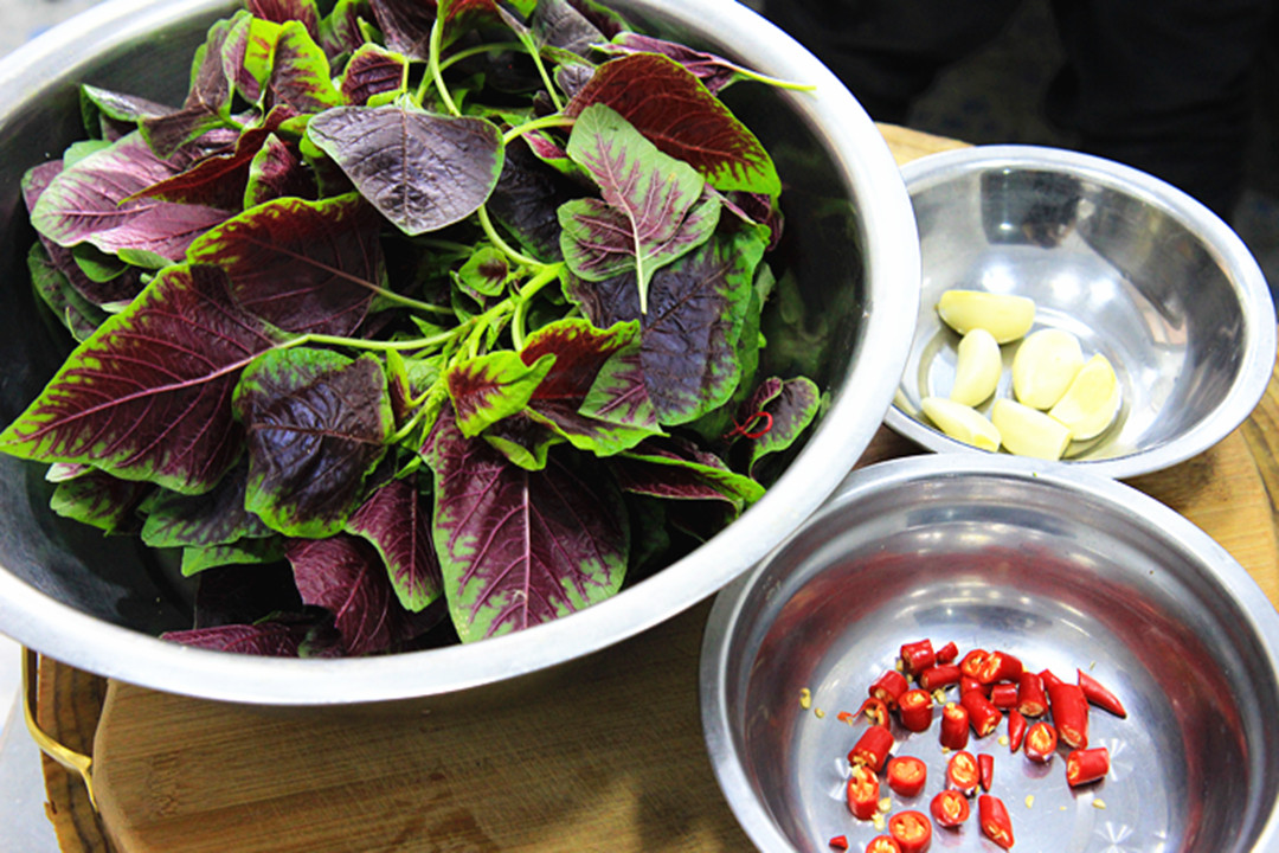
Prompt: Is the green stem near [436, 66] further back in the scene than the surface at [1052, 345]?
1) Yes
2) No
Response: 2

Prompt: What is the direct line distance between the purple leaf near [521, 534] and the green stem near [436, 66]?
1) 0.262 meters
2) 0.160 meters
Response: 2

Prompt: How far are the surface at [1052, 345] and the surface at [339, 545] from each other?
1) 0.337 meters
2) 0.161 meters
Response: 1

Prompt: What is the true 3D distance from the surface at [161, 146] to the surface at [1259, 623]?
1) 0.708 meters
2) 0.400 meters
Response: 2

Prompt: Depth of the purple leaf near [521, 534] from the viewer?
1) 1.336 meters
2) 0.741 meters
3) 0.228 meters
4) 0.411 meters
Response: 4

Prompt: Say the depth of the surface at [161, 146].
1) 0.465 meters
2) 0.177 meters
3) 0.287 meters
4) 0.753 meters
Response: 1

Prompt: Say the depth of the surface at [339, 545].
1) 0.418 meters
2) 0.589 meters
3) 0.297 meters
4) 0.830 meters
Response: 1

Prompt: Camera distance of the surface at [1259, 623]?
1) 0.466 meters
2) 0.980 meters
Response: 1

